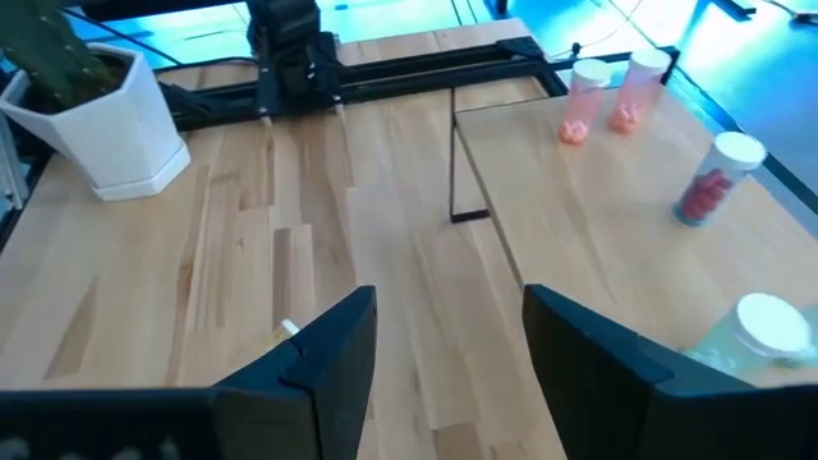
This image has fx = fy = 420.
**Reading the photo row by row from the top, which of the white cap located at (x=771, y=323) or the pink bottle located at (x=592, y=70) would you reach first?
1) the pink bottle
2) the white cap**
1

**Measuring horizontal pixel position from the image's left edge, is the pink bottle located at (x=592, y=70) nearer to that edge than the white cap located at (x=771, y=323)?
1) yes
2) no**
1

**Shove the pink bottle located at (x=592, y=70) toward the white cap located at (x=771, y=323): does it go left or right in this picture?
1) left
2) right**
2

**Would a camera move just long enough to touch the pink bottle located at (x=592, y=70) be too short to touch the white cap located at (x=771, y=323)?
1) yes
2) no**
2

